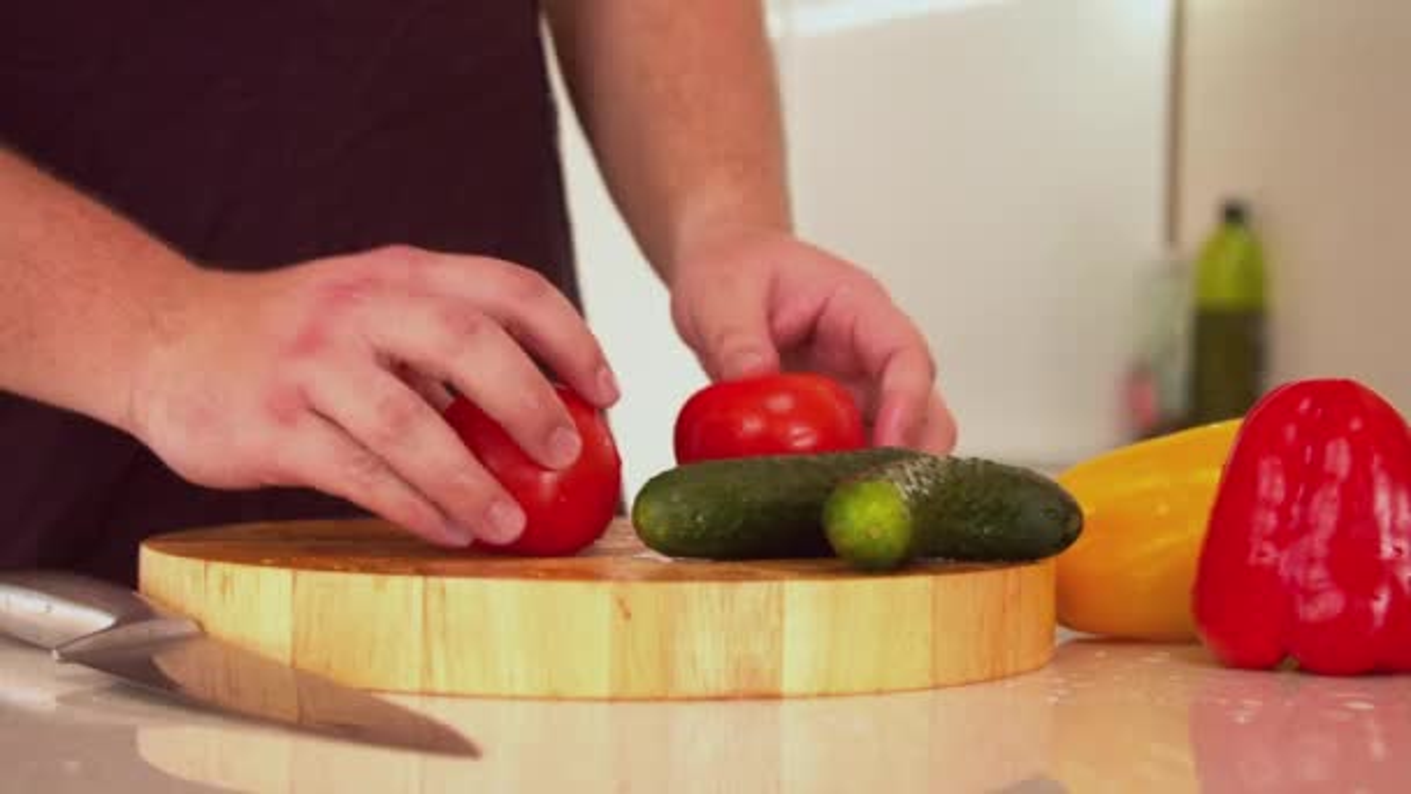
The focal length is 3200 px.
Which sits in front relative to the camera, the wooden cutting board at <599, 618> or the red tomato at <769, 419>?
1: the red tomato
2: the wooden cutting board
Answer:
2
Guess the length of the wooden cutting board at <599, 618>.
1: 188 mm
2: 303 mm
Answer:
2
How wide is the yellow bell pepper at <1140, 535> where the fingers would close on it?
1: 169 mm
2: 344 mm
3: 701 mm
4: 83 mm
Answer:
4
Give an estimate of the overall length of the red tomato at <769, 419>.
1: 111 mm
2: 49 mm
3: 33 mm
4: 74 mm
Answer:
4
Let me check the distance from the red tomato at <769, 419> to the wooden cutting board at <599, 618>.
1: 526 mm
2: 112 mm
3: 243 mm
4: 52 mm
Answer:
3
